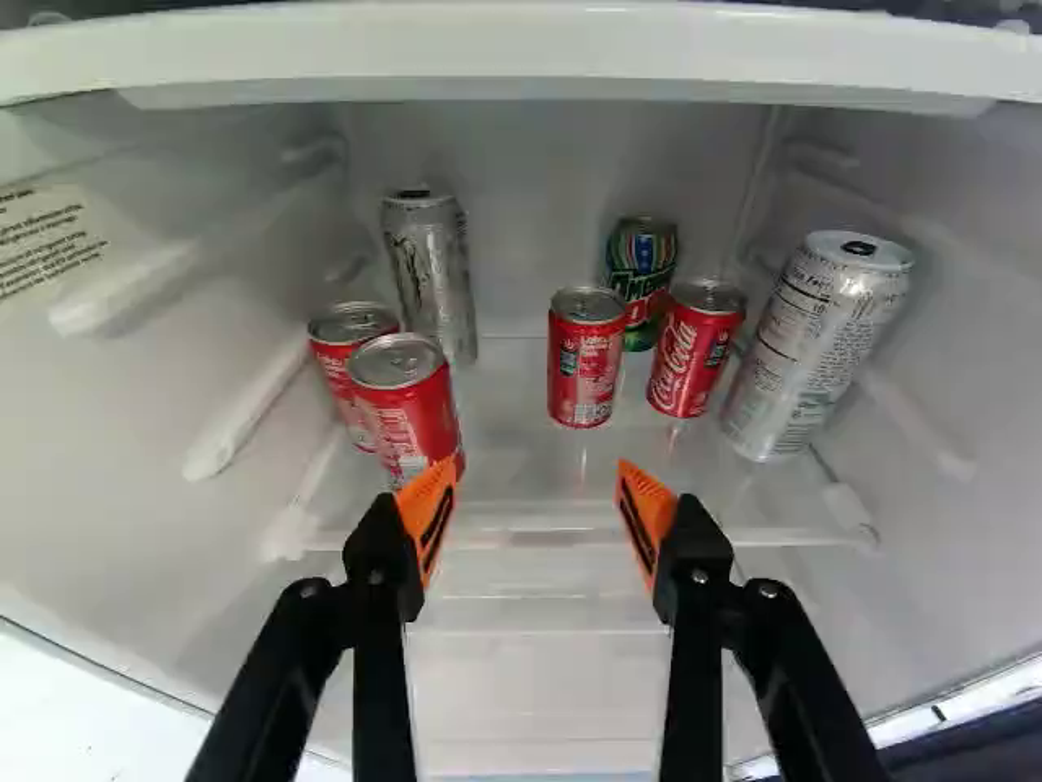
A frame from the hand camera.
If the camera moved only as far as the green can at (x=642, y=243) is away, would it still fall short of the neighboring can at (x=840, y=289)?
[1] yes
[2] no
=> 2
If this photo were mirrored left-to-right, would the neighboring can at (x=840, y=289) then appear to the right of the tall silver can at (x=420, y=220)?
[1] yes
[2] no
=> 2
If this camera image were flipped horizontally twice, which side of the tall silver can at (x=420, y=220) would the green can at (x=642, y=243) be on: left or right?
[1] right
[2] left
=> 1
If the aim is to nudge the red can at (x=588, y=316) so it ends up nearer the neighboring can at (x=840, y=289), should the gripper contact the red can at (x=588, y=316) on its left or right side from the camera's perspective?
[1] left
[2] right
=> 1
